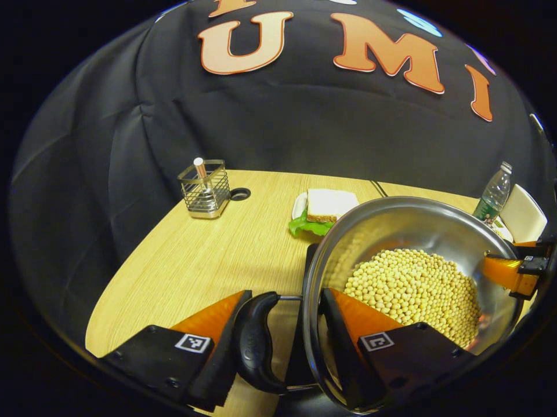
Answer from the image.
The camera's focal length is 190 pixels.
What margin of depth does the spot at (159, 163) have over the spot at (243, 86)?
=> 16.0 cm
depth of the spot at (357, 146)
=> 49.5 cm
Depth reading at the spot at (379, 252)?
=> 19.3 cm
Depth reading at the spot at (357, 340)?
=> 6.2 cm
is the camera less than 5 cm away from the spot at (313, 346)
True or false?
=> False
